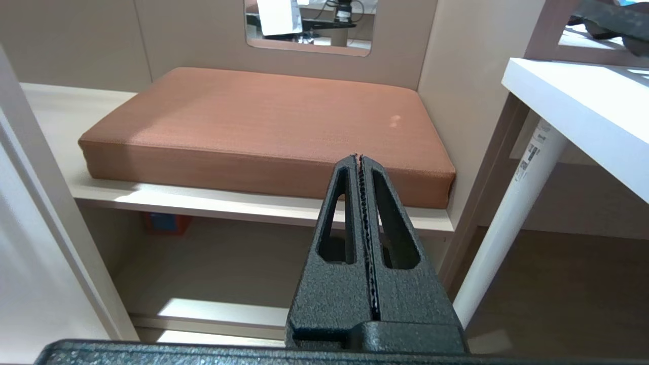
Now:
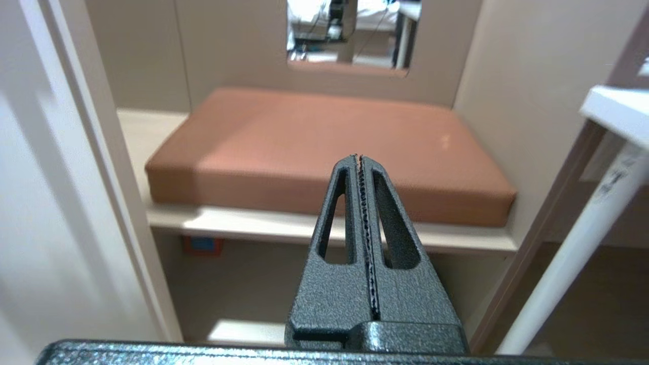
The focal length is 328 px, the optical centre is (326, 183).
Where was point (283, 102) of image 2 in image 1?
[239, 80]
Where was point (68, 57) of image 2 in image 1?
out of view
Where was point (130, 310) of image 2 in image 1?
[60, 283]
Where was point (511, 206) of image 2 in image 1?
[451, 186]
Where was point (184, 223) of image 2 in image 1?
[119, 198]
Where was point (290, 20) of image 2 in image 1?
out of view
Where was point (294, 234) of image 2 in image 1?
[227, 211]
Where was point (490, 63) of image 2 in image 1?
[445, 39]
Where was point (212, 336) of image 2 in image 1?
[163, 314]
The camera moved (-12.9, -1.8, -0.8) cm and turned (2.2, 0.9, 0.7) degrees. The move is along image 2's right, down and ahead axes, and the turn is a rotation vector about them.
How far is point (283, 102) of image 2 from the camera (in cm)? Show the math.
Same point in image 1: (239, 80)
Lens distortion: small
With the camera's turn undone = (239, 80) rotated by (-2.2, -0.9, -0.7) degrees = (233, 94)
Disparity in x = 233 - 283 = -50 px
Pixels from centre = 233 - 326 = -93 px
Depth = (focal length * move right - pixels from centre * move ahead) / disparity = (328 * (-12.9) - (-93) * (-0.8)) / (-50) = (-4231.2 - 74.4) / (-50) = -4305.6 / (-50) = 86.1 cm
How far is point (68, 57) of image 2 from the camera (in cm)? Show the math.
Same point in image 1: out of view, so can't triangulate
Depth by eye ~ 34.2 cm
